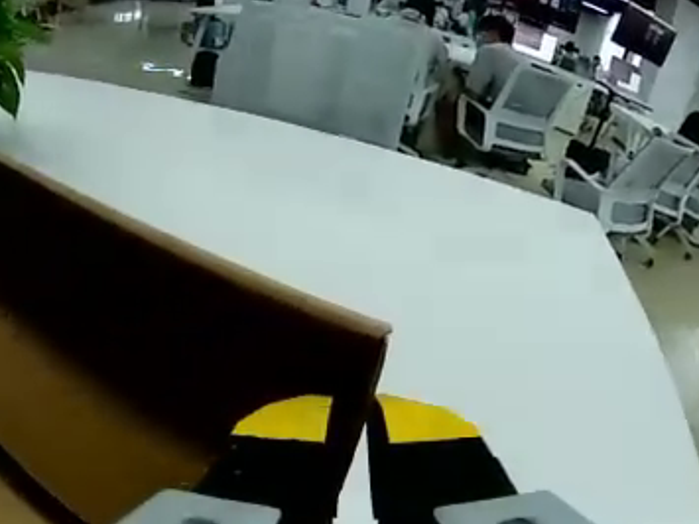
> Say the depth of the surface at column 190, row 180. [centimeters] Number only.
59.6
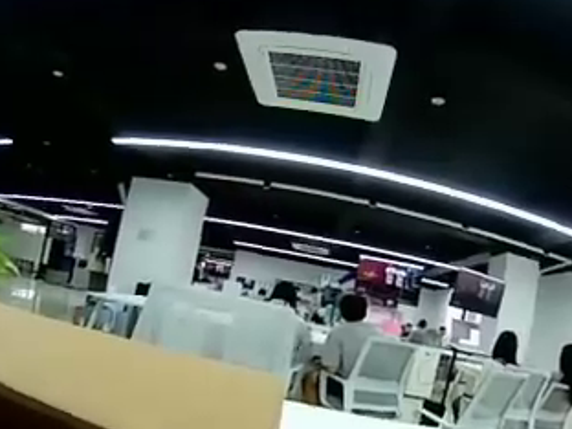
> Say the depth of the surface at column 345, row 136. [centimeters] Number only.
360.6
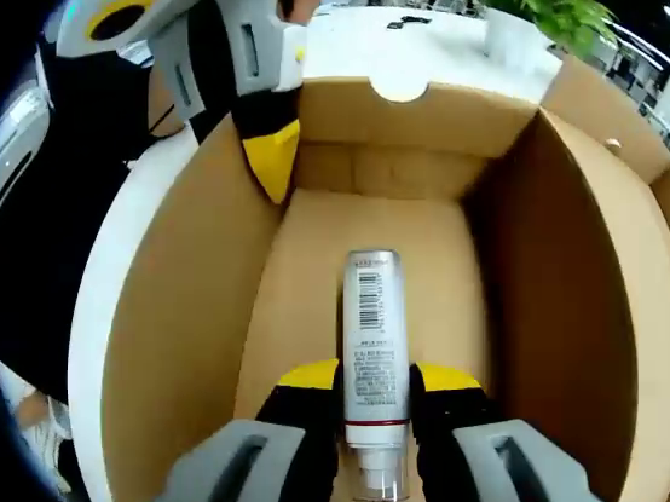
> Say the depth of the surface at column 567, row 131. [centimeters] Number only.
7.9
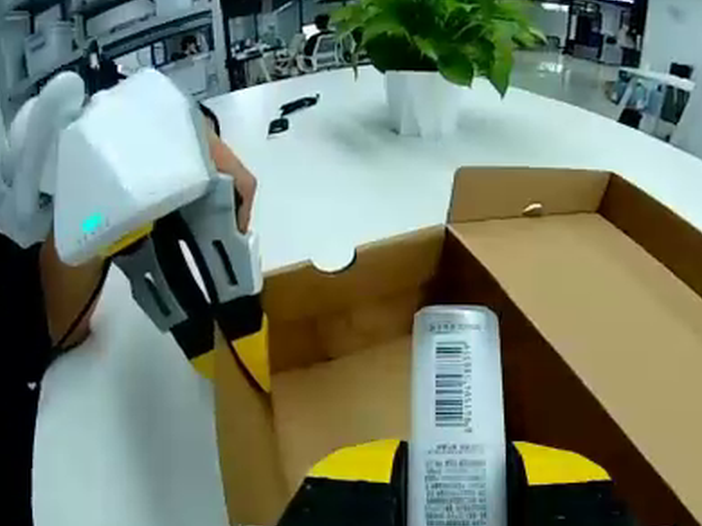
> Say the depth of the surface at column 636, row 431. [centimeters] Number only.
11.2
